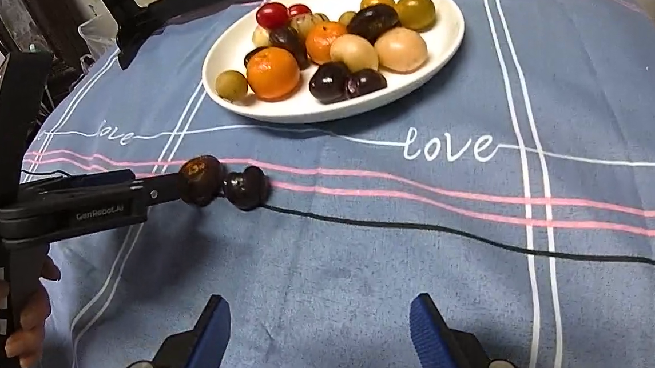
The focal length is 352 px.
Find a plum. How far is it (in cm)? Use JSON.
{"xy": [244, 186], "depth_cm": 24.0}
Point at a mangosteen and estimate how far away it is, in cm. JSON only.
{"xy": [199, 180], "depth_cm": 25.2}
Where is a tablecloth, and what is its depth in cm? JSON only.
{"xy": [498, 267], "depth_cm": 17.2}
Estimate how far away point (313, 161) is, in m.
0.254
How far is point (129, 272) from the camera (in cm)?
25.3
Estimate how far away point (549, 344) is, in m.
0.140
